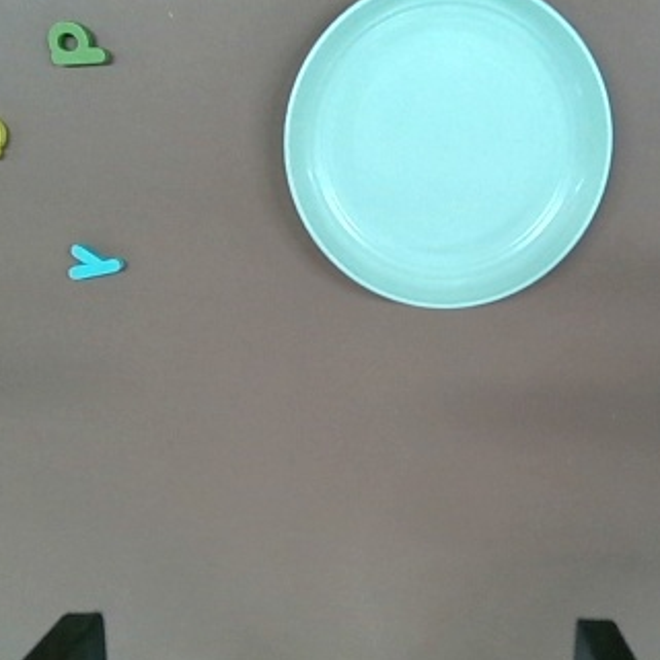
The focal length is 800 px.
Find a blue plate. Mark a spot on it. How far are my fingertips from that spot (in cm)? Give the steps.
Where the fingertips would meet: at (347, 636), depth: about 16.4 cm
Blue plate: at (451, 122), depth: about 49.5 cm
Forward = object depth - fingertip depth = 49.5 - 16.4 = 33.1 cm
Right of the fingertips: about 4.3 cm
Down from the fingertips: about -19.9 cm
Straight-line distance = sqrt(forward^2 + right^2 + down^2) = sqrt(33.1^2 + 4.3^2 + (-19.9)^2) = 38.9 cm
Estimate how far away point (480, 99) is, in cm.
49.0
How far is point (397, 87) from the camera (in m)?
0.487
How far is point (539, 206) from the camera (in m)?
0.511
